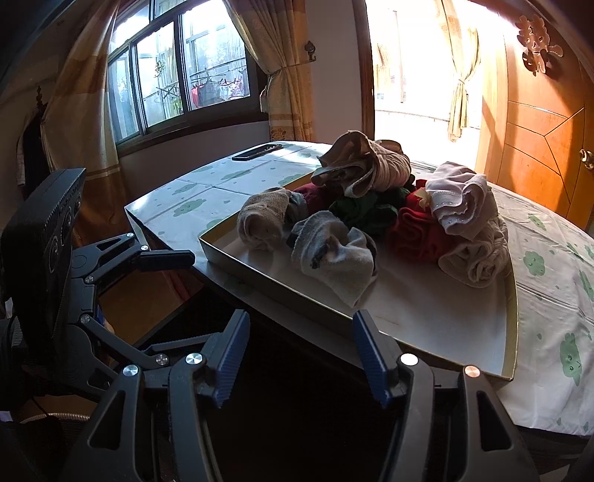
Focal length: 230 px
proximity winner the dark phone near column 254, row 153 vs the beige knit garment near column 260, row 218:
the beige knit garment
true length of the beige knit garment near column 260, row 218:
7 cm
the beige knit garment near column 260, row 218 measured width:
5 cm
